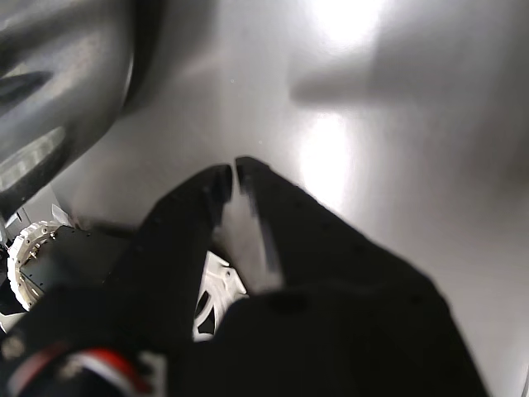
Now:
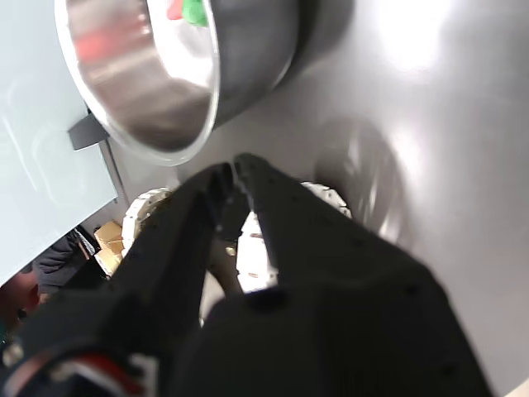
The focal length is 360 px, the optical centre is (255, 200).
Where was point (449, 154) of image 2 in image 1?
[371, 220]
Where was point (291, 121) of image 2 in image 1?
[147, 159]
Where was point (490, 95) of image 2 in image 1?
[452, 137]
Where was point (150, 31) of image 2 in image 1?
out of view
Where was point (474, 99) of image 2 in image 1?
[420, 143]
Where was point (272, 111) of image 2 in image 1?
[126, 144]
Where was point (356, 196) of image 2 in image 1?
[240, 256]
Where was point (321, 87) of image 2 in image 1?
[175, 115]
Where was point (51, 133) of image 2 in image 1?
out of view
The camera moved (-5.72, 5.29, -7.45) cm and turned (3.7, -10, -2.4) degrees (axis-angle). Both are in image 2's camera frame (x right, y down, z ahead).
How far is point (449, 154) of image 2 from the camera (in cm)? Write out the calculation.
In image 1: (371, 220)
Lens distortion: too large to triangulate
Depth ~ 21.3 cm
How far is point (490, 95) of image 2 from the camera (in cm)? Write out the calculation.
In image 1: (452, 137)
Lens distortion: too large to triangulate
Depth ~ 17.0 cm
